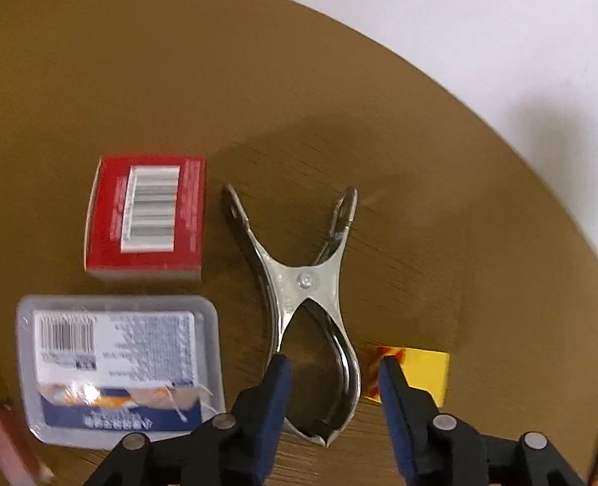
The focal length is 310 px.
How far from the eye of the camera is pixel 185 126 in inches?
6.12

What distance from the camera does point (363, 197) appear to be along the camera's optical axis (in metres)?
0.178

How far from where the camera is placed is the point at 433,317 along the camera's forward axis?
0.573ft

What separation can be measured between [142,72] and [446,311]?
24.6 cm

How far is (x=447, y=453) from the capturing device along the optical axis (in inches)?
2.14

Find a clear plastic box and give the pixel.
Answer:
[118,364]

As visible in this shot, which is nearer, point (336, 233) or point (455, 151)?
point (336, 233)

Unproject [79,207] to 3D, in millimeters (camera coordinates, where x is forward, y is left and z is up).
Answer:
(129, 113, 21)

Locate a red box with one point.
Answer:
(147, 213)

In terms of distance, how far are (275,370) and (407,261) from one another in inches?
4.52

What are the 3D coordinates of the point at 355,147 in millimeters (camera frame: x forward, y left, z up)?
(185, -34, 60)

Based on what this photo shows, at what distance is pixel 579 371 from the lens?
22.8cm

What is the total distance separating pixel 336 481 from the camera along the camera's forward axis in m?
0.132

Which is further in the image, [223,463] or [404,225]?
[404,225]

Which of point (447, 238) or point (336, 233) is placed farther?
point (447, 238)

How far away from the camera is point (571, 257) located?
0.258 m

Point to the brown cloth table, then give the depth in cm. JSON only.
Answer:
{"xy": [137, 58], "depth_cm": 15.6}

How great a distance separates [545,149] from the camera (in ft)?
0.762

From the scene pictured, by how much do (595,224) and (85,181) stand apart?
51.1 cm

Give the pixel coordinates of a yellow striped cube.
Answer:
(422, 370)

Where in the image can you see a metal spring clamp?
(306, 284)

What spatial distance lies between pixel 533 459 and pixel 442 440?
0.082ft
